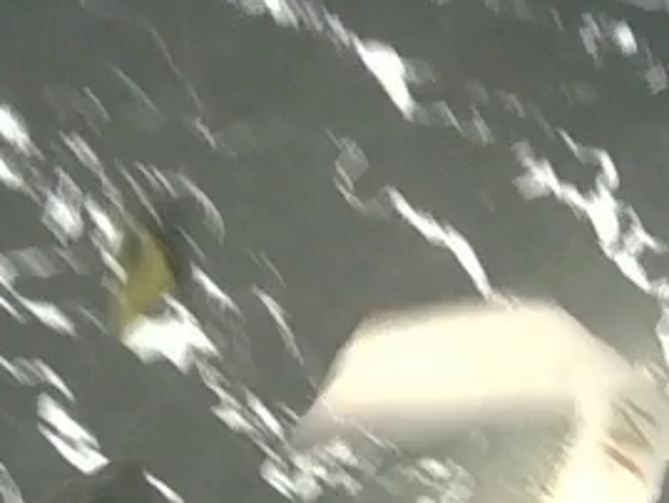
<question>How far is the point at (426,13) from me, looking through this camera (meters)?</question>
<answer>0.402 meters</answer>
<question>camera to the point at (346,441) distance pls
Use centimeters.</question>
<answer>37.1 centimeters</answer>
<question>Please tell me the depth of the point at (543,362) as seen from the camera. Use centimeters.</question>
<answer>35.6 centimeters</answer>
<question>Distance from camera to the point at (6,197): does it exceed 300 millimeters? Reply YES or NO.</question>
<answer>YES</answer>
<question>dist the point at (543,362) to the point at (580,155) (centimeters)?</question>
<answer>7.3 centimeters</answer>
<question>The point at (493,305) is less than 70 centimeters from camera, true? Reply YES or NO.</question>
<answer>YES</answer>
